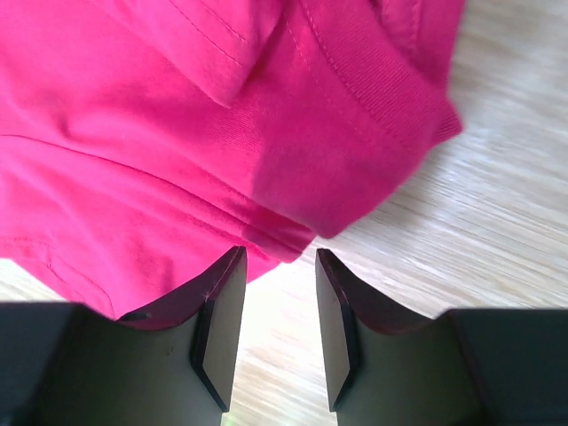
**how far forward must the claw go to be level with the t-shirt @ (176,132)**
Around 0.036 m forward.

